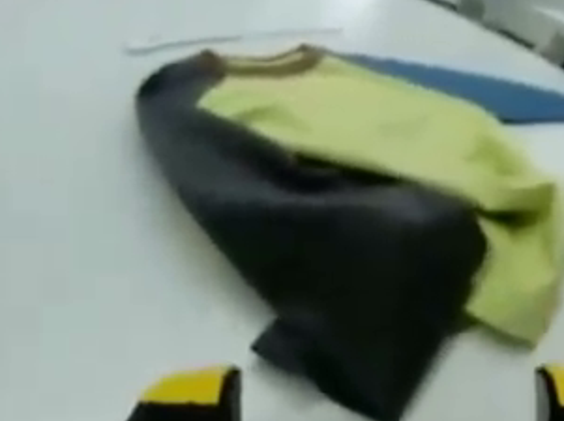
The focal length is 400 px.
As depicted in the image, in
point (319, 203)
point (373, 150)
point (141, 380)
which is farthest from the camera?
point (373, 150)

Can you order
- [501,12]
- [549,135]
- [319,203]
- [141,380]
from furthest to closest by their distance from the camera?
[501,12] → [549,135] → [319,203] → [141,380]

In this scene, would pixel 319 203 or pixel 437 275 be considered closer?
pixel 437 275

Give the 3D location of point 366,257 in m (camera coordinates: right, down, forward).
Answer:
(0.036, 0.020, 0.170)

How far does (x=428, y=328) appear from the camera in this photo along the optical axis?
159mm

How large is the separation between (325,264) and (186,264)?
7.3 cm

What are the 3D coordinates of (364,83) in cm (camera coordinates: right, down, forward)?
(7.8, -12.7, 37.6)

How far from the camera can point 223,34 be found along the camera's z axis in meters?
0.451

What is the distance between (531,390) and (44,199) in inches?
11.61

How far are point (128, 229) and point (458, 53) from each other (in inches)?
21.11

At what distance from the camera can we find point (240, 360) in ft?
0.535

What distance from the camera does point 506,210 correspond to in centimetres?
20.0

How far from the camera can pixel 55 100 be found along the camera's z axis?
12.25 inches

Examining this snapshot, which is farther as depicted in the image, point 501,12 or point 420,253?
point 501,12

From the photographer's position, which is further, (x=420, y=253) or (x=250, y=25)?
(x=250, y=25)

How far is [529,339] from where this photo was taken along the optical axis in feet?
0.547

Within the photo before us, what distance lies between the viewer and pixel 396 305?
16.1 centimetres

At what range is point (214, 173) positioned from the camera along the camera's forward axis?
0.696ft

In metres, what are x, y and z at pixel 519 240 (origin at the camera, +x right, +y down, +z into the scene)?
(0.130, 0.017, 0.191)

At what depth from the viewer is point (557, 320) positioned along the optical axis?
0.592 feet

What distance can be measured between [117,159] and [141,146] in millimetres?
21

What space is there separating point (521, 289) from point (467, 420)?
7.3 cm

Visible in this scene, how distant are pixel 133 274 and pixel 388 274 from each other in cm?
12.5
